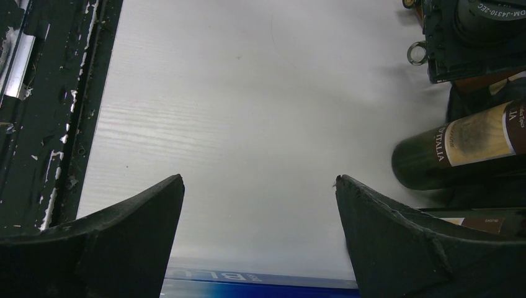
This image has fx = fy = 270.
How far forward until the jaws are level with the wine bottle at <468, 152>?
Approx. 3.3 inches.

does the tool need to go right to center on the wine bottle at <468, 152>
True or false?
True

